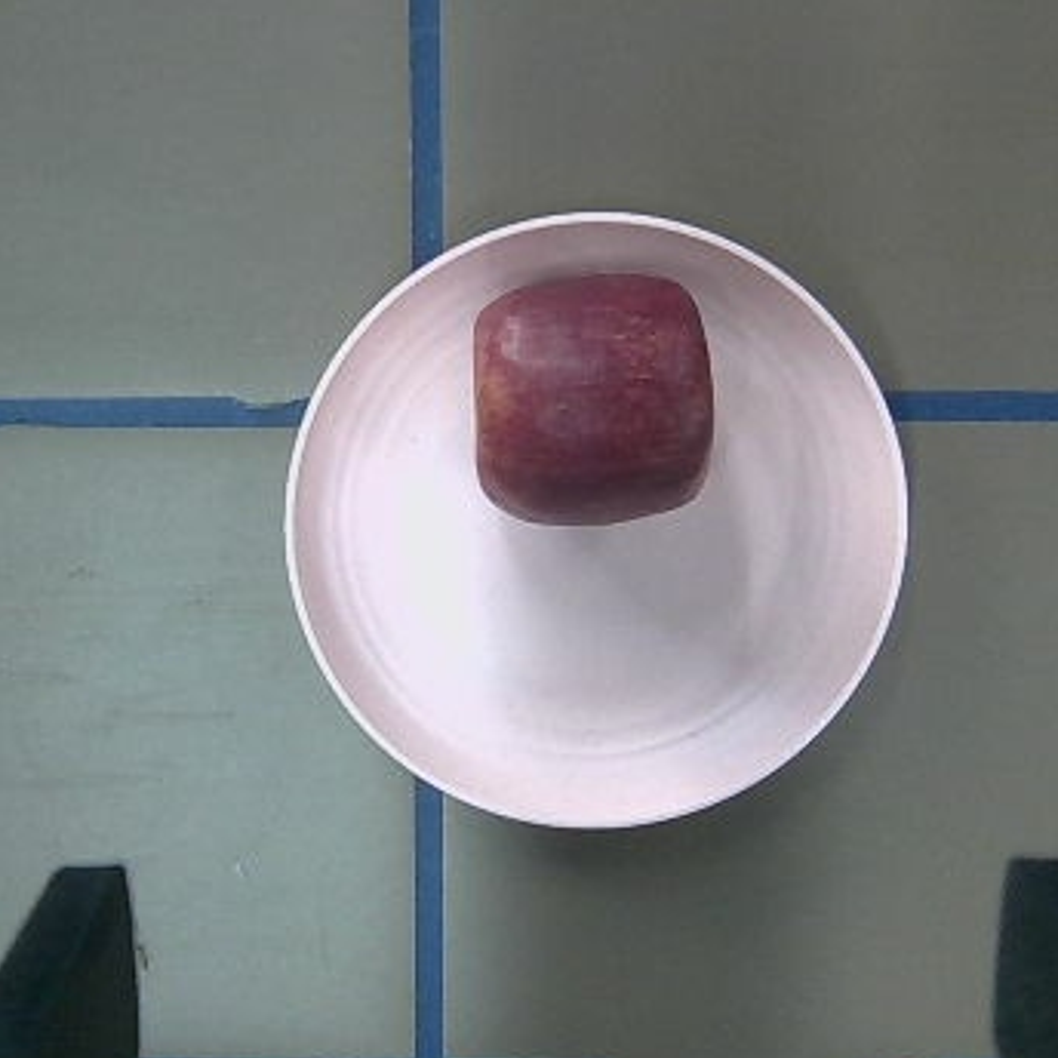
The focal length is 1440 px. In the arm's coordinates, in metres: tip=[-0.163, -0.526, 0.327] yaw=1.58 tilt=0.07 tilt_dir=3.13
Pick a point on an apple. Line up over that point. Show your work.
Apple: pixel (588, 398)
Where the gripper would land: (515, 534)
Error right in the picture ≈ 0.019 m
Error up in the picture ≈ 0.047 m
Picture right, in the arm's axes = (cos(yaw), sin(yaw)) = (cos(1.58), sin(1.58)) = (-0.009, 1.000)
Picture up, in the arm's axes = (-sin(yaw), cos(yaw)) = (-1.000, -0.009)
Move = error right * picture right + error up * picture up = 0.019 * (-0.009, 1.000) + 0.047 * (-1.000, -0.009) = (-0.047, 0.019) m
New position = tip + move = (-0.163, -0.526) + (-0.047, 0.019) = (-0.210, -0.507) m
Distance to move = sqrt((-0.047)^2 + 0.019^2) = 0.051 m
Lined up to begin with (within 0.02 m)? 0.051 >= 0.02, so no
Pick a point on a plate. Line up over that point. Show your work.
Plate: pixel (588, 696)
Where the gripper would land: (515, 534)
Error right in the picture ≈ 0.024 m
Error up in the picture ≈ -0.055 m
Picture right, in the arm's axes = (cos(yaw), sin(yaw)) = (cos(1.58), sin(1.58)) = (-0.009, 1.000)
Picture up, in the arm's axes = (-sin(yaw), cos(yaw)) = (-1.000, -0.009)
Move = error right * picture right + error up * picture up = 0.024 * (-0.009, 1.000) + (-0.055) * (-1.000, -0.009) = (0.055, 0.024) m
New position = tip + move = (-0.163, -0.526) + (0.055, 0.024) = (-0.108, -0.502) m
Distance to move = sqrt(0.055^2 + 0.024^2) = 0.060 m
Lined up to begin with (within 0.02 m)? 0.060 >= 0.02, so no
